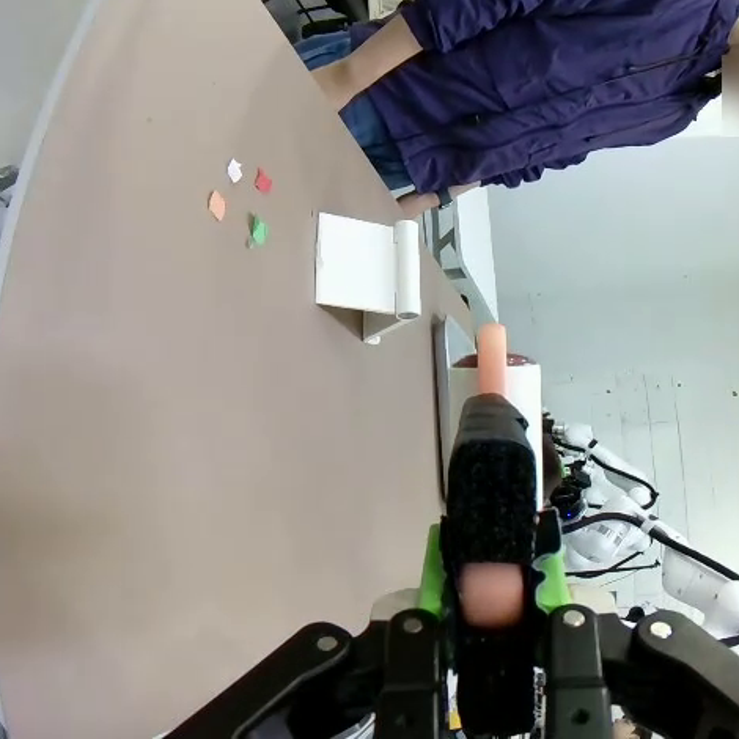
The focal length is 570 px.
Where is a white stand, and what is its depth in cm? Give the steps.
Pixel: (365, 260)
Endpoints: (316, 279), (419, 279)
Size in the image = 419 − 316 = 103 px
True size ≈ 10.6 cm
Distance = focal length × true size ÷ size in the image = 570 × 10.6 ÷ 103 = 58.7 cm
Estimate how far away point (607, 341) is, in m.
4.135
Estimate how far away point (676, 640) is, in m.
0.090
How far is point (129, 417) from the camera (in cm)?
29.0
